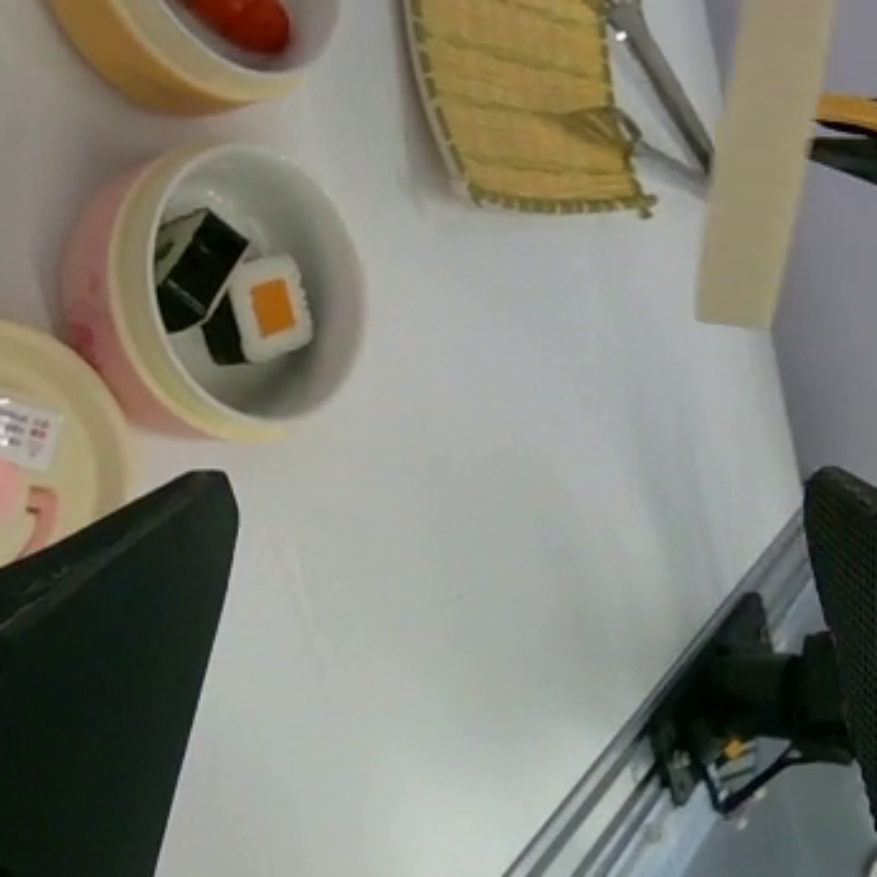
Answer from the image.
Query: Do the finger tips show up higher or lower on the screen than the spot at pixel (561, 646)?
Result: higher
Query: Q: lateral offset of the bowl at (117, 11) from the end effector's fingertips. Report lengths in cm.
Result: 14.1 cm left
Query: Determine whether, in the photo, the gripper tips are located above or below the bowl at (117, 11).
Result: below
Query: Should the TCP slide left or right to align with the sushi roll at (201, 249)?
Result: left
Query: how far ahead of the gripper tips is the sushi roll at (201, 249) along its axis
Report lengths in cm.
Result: 17.7 cm
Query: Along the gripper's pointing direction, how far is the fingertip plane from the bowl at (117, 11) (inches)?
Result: 9.4 in
